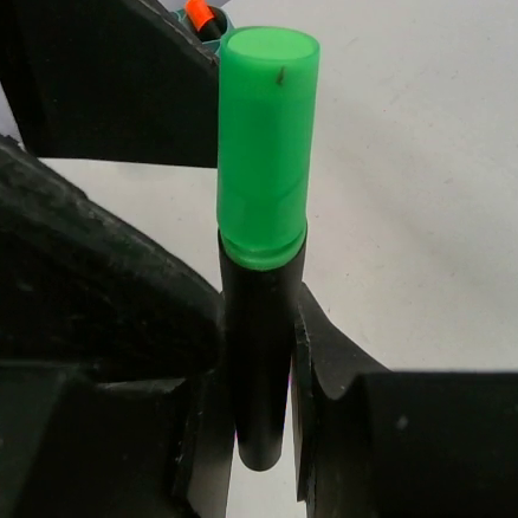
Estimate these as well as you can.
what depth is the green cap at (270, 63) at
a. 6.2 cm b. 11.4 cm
a
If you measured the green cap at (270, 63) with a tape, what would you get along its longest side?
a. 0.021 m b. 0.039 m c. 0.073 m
b
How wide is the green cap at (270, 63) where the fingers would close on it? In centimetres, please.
1.4 cm
